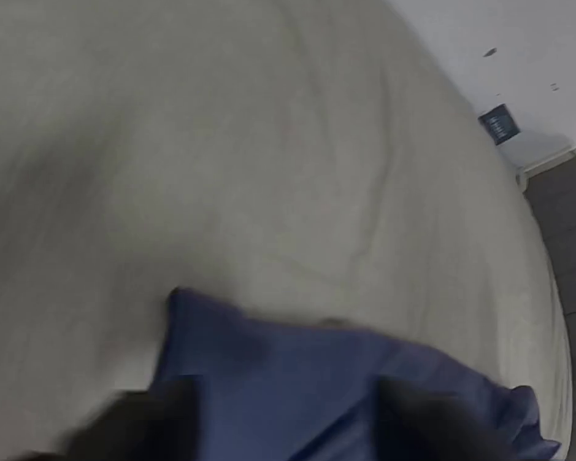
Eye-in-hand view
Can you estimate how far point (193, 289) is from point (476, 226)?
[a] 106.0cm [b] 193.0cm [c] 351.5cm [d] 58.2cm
[d] 58.2cm
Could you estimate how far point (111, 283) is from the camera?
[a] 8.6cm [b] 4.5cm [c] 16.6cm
[c] 16.6cm
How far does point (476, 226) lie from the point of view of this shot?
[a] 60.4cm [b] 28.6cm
[a] 60.4cm
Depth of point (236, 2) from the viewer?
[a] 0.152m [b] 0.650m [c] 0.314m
[c] 0.314m
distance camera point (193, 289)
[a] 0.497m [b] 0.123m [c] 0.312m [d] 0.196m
[d] 0.196m
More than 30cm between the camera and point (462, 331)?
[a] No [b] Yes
[b] Yes
